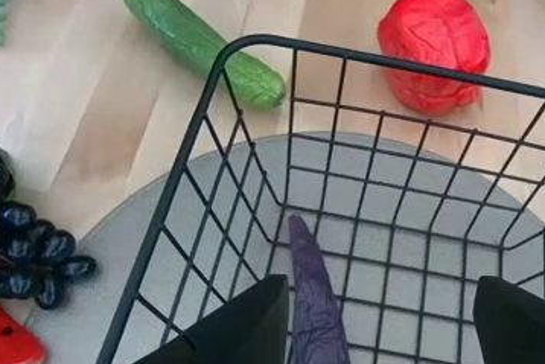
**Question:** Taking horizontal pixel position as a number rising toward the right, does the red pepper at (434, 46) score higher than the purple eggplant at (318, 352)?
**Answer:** Yes.

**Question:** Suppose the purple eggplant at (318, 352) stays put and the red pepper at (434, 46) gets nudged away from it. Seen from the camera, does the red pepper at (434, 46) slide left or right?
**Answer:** Right.

